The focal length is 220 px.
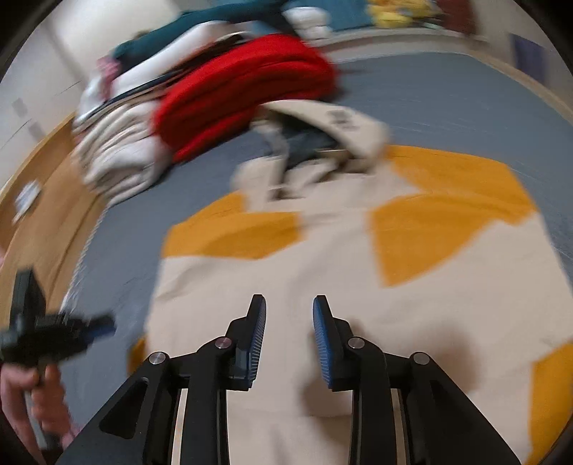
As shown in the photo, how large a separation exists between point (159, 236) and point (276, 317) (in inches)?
15.40

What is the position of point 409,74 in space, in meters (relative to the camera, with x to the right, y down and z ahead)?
(0.401, -0.551, 0.488)

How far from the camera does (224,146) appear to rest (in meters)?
0.61

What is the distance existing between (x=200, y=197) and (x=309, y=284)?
1.220 ft

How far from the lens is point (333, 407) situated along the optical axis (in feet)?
0.51

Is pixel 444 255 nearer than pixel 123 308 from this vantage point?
Yes

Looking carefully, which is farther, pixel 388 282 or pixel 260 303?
pixel 388 282

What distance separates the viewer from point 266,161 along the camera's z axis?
32.6 cm

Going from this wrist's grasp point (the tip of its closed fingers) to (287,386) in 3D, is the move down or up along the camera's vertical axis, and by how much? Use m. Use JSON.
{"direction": "down", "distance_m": 0.102}

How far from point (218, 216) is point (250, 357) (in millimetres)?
330

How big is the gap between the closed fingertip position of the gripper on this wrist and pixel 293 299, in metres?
0.11

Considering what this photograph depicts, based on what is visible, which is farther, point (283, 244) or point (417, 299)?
point (283, 244)

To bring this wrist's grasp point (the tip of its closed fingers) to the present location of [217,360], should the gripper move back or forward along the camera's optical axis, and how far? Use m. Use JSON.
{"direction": "back", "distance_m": 0.059}

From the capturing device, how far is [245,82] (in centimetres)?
44.9

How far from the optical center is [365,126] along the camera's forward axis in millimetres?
249

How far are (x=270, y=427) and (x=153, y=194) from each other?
0.75m

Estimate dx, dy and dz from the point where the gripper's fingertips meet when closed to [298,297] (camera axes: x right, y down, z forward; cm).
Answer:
(1.1, 2.1, 10.4)

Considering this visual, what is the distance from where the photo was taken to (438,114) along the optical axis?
33.0 centimetres

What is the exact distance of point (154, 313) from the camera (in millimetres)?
297

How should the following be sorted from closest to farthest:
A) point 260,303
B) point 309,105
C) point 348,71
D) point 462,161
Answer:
point 260,303
point 462,161
point 309,105
point 348,71

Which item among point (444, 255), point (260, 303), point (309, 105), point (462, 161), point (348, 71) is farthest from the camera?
point (348, 71)

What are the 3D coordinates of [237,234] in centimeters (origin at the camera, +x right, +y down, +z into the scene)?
(-6.7, -1.1, 29.3)

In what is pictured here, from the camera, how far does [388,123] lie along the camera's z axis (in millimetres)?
368

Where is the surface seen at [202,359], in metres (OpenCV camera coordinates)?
(-0.031, 0.043, 0.070)

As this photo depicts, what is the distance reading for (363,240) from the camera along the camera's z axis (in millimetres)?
240

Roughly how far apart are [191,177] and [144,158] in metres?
0.23

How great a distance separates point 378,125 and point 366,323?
0.787 ft
